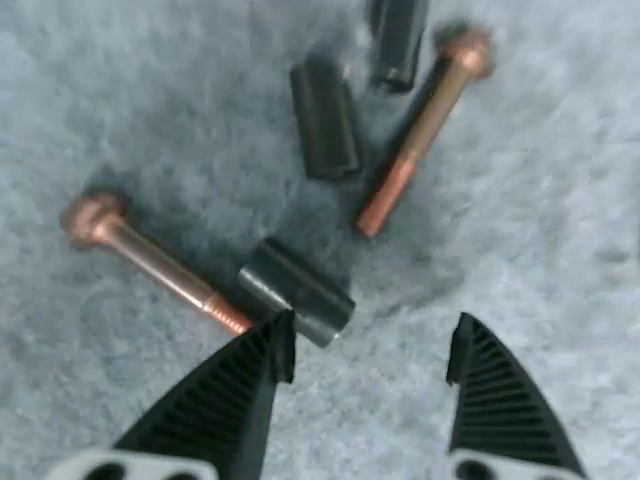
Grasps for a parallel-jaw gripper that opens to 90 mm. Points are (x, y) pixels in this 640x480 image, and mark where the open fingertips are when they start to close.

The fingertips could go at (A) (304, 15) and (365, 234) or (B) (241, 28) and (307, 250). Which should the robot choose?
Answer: A

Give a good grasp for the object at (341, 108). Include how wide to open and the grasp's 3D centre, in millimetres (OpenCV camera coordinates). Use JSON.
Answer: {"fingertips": [[308, 19], [337, 240]], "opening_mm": 70, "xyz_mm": [-3, -34, 141]}

